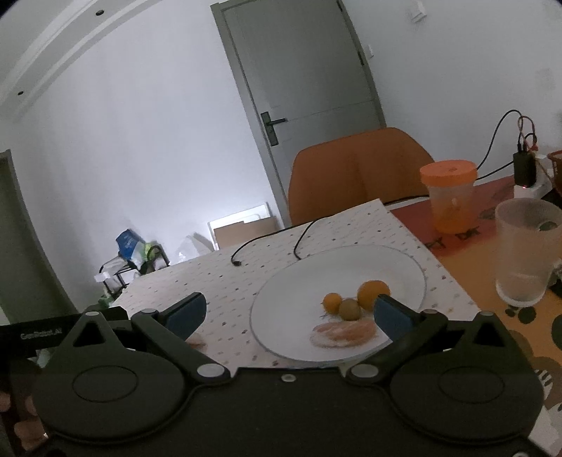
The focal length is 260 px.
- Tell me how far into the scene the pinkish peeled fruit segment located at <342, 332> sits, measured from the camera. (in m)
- Around 0.241 meters.
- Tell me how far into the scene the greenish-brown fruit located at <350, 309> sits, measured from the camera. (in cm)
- It's roughly 27.1 centimeters from the lens.
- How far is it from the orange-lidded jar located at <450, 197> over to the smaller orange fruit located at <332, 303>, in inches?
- I get 9.6 inches.
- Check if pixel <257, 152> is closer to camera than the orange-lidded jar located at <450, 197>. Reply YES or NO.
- NO
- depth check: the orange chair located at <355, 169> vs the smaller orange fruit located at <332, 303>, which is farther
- The orange chair lies farther out.
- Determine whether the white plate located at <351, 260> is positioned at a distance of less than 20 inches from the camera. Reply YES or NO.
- YES
